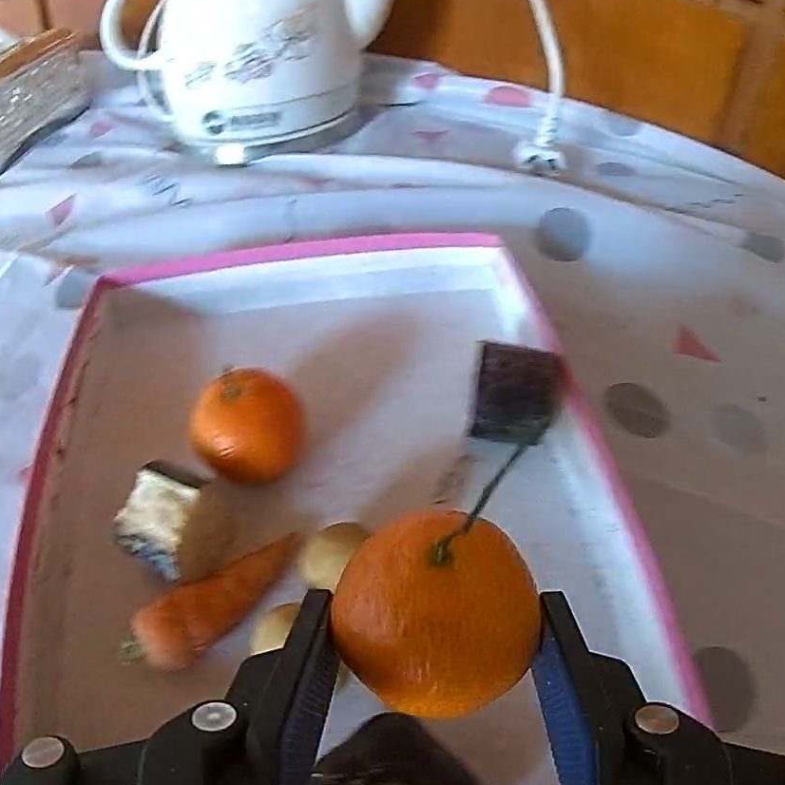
Prompt: What gripper opening do I need for the orange seen at [434, 628], in cm?
Response: 3.8 cm

Prompt: For this image, determine the depth of the white kettle seen at [265, 28]. Report lengths in cm.
Response: 28.6 cm

Prompt: Depth estimate for the orange seen at [434, 628], please. Report lengths in cm.
Response: 9.5 cm

Prompt: Please report the distance between the lens and the carrot seen at [176, 628]. Report lengths in cm.
Response: 14.6 cm

